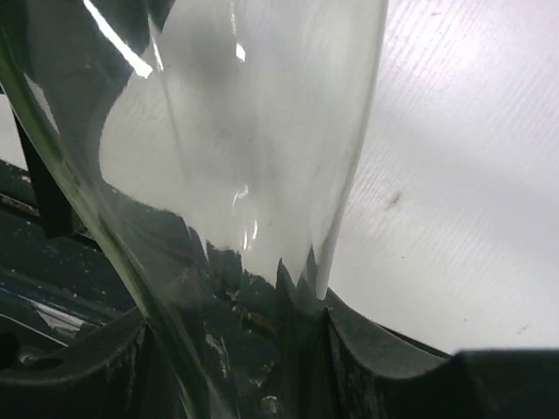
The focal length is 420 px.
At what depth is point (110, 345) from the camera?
0.083 meters

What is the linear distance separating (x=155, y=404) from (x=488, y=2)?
24.5 cm

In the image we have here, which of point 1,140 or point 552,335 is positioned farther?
point 552,335

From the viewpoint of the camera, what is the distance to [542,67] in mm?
237

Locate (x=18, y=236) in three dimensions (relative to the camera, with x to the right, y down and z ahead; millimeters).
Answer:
(-183, 19, 283)

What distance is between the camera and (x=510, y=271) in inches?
11.17

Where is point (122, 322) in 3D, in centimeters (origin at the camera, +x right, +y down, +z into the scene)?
(-3.7, 2.7, 9.7)

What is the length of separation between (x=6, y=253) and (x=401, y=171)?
0.276 metres

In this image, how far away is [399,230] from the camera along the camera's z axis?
274 mm

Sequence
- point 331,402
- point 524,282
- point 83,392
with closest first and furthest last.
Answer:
point 83,392, point 331,402, point 524,282

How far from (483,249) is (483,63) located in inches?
4.60

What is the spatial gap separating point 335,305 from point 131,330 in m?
0.051

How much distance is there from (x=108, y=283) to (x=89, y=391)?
0.252 metres

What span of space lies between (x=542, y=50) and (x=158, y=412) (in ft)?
0.846

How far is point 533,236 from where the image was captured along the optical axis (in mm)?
274

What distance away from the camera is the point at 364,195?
266 millimetres

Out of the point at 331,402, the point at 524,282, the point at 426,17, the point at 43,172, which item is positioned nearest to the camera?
the point at 331,402

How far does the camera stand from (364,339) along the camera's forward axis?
0.086 meters

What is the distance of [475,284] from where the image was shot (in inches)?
11.33

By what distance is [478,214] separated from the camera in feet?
0.883

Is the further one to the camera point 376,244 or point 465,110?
point 376,244

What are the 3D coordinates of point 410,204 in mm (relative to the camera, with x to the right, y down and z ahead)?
(83, -3, 268)
